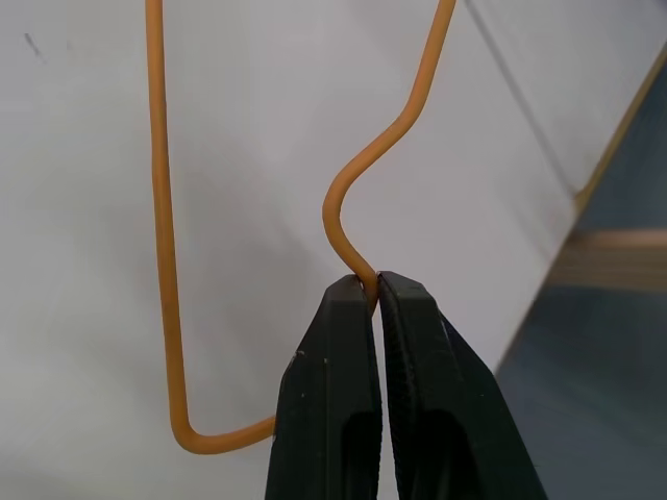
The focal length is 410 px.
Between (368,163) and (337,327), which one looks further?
(368,163)

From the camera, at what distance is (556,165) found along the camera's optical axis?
0.915ft

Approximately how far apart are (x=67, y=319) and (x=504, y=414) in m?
0.12

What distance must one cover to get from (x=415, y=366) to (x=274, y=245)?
0.10 m

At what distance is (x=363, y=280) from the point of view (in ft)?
0.31

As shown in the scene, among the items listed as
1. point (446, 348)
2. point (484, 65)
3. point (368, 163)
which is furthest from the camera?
point (484, 65)

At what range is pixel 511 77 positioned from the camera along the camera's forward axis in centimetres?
25.1

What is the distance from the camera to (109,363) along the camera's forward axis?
0.418 feet

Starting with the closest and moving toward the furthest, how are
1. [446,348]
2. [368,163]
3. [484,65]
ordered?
[446,348] → [368,163] → [484,65]

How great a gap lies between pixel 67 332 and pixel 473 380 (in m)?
0.12

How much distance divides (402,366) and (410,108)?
0.259ft

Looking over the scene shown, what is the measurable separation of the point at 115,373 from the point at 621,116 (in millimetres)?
395

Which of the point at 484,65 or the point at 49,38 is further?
the point at 484,65

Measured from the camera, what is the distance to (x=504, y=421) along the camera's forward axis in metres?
0.06

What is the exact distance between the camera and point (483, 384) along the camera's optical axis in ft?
0.22

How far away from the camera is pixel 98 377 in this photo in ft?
0.41

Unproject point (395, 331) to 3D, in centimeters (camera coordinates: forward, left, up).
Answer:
(7.6, -1.2, -1.5)

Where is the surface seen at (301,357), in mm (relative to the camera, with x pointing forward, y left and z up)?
(71, 5, -18)

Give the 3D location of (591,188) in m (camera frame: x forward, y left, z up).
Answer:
(0.305, -0.196, 0.048)

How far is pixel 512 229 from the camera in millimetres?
252

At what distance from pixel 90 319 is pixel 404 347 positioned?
10.4 centimetres

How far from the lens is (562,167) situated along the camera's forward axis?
11.15 inches

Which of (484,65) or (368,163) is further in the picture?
(484,65)
